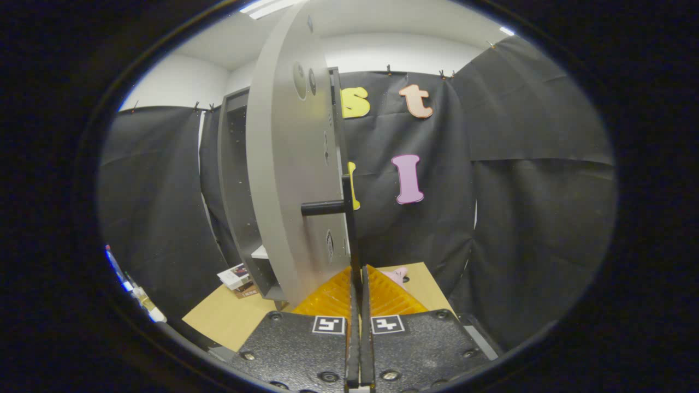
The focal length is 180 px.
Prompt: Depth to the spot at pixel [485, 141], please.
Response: Around 67.3 centimeters.

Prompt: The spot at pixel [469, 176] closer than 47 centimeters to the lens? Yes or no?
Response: No.

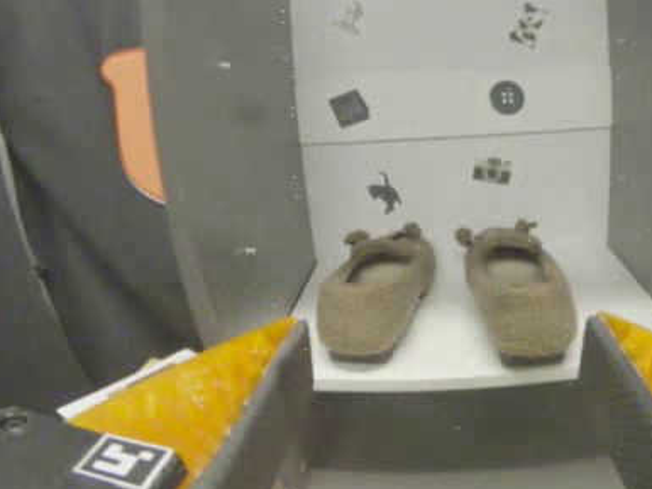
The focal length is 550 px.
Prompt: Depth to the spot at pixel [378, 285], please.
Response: Around 43.5 centimeters.

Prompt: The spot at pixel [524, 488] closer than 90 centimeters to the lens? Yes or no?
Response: Yes.

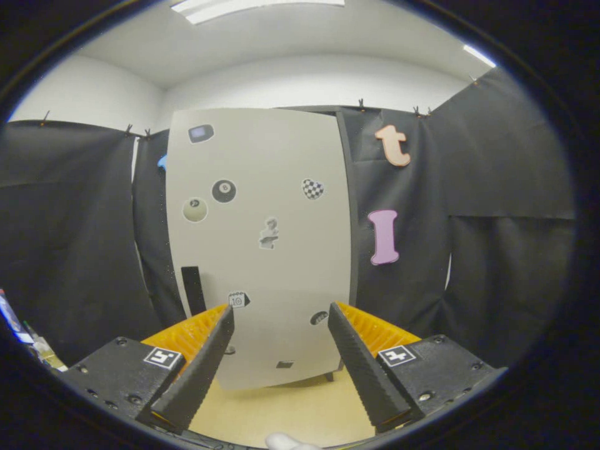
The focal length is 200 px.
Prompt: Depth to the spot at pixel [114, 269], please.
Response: Around 67.9 centimeters.

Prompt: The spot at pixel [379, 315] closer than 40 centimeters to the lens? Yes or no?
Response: No.

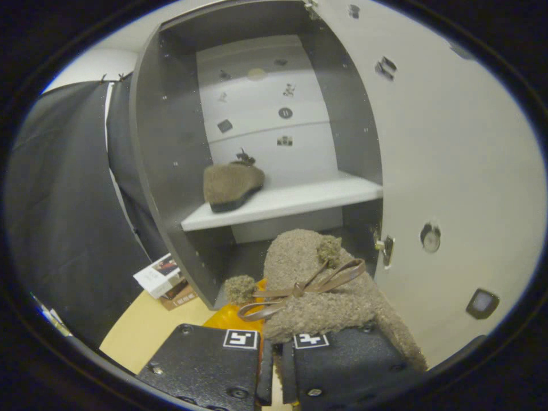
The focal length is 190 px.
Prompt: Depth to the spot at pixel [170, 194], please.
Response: Around 28.4 centimeters.

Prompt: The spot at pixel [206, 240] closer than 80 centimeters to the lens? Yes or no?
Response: Yes.

